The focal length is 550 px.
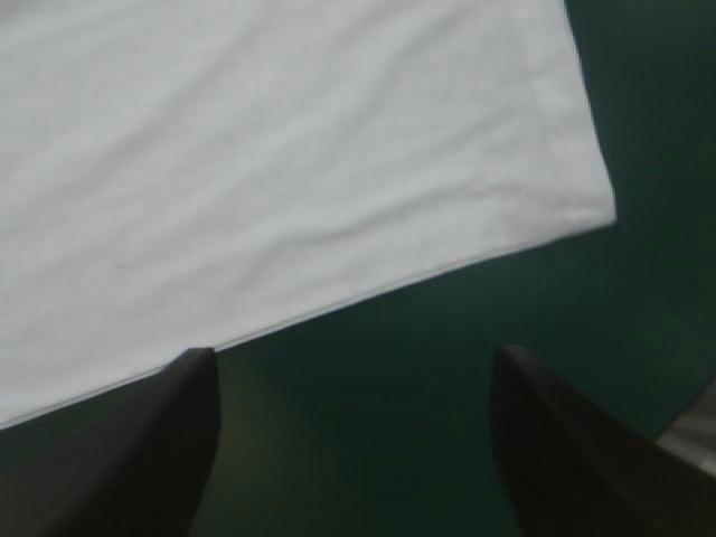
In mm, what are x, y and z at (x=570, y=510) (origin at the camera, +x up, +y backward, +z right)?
(-40, -82, 32)

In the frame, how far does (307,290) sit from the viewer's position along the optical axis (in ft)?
0.829

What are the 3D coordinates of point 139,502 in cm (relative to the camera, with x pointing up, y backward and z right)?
(-3.8, -8.0, -3.1)

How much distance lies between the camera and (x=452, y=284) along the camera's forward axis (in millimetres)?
256

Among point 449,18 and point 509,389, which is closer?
point 509,389

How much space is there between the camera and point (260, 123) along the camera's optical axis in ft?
0.804

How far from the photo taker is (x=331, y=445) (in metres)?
0.260

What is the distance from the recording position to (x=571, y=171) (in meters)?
0.255

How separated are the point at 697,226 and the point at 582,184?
58 mm

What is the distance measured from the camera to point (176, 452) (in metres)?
0.095

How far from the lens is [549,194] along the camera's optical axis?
255 millimetres

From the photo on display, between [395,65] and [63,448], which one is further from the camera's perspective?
[395,65]

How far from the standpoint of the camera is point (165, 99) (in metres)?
0.241

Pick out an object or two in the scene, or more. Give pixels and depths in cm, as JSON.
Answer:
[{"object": "hem", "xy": [368, 286], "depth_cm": 25.3}]

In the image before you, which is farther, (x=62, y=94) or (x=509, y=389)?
(x=62, y=94)

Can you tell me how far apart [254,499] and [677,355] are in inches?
8.28

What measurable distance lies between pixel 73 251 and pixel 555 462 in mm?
222

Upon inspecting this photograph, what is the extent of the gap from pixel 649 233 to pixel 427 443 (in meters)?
0.142
